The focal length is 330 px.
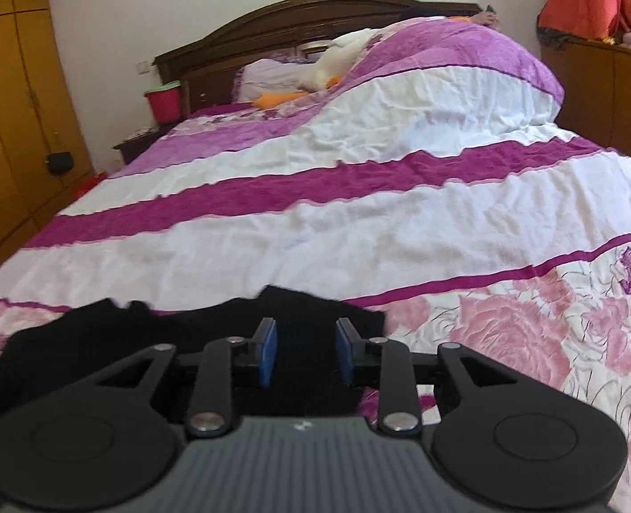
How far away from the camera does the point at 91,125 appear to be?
2.11 meters

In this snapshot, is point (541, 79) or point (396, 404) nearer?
point (396, 404)

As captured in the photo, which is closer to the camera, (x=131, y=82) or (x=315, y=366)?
(x=315, y=366)

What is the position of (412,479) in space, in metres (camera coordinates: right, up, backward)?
(0.016, -0.035, -0.042)

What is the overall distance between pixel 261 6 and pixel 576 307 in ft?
7.17

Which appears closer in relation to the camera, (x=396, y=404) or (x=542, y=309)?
(x=396, y=404)

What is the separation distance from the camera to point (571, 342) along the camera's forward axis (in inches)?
8.59

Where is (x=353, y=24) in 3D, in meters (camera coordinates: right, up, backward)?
(0.241, 1.384, -1.628)

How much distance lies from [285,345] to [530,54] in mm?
1012

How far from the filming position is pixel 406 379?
0.241 feet

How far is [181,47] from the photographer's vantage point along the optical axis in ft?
5.70

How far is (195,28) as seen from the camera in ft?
5.56

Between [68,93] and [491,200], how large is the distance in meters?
2.98

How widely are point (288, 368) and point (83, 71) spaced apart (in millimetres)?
2840

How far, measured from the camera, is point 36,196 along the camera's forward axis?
1694 mm

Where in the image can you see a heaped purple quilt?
(456, 65)

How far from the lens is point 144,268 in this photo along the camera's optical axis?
446 mm

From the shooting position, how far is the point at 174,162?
1.02 metres
